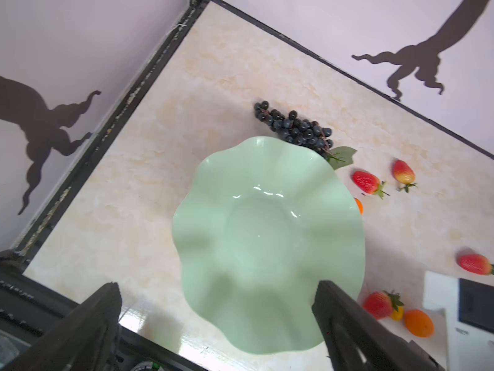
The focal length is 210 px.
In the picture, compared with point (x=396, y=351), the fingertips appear higher.
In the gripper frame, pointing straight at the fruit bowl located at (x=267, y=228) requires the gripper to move down.
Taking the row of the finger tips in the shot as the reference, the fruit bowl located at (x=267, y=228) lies above it.
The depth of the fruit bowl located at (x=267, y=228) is 312 mm.
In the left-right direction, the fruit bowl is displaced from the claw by 80 mm right.
